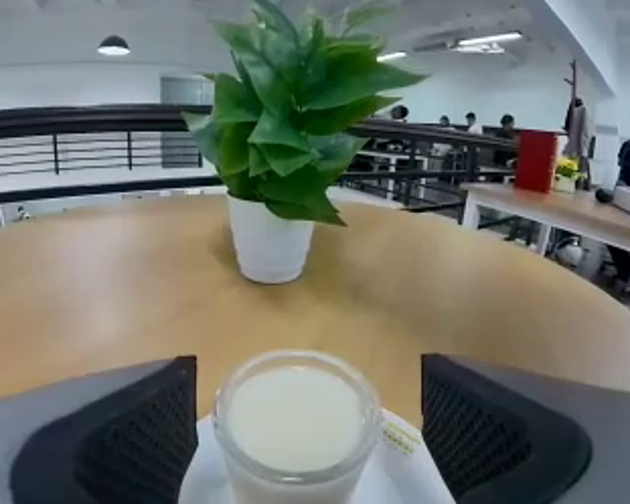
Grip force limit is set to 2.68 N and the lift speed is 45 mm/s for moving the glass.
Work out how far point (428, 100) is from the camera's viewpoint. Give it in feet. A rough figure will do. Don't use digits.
Nineteen feet.
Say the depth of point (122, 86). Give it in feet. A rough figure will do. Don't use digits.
Sixteen feet.
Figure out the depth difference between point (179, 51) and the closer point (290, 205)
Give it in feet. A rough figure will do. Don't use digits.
Fifteen feet.
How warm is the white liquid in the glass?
The photo can't show the liquid's temperature, so I can't tell.
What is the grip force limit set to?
2.68 N
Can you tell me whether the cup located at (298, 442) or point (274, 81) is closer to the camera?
The cup located at (298, 442).
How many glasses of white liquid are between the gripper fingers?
There is one glass of white liquid between the fingers.
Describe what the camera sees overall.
A glass filled with a milky white liquid sits on a white saucer between two dark gripper fingers, over a round wooden table. A leafy green plant in a white pot stands further back on the table. Behind a dark railing there is a bright open office with people and desks.
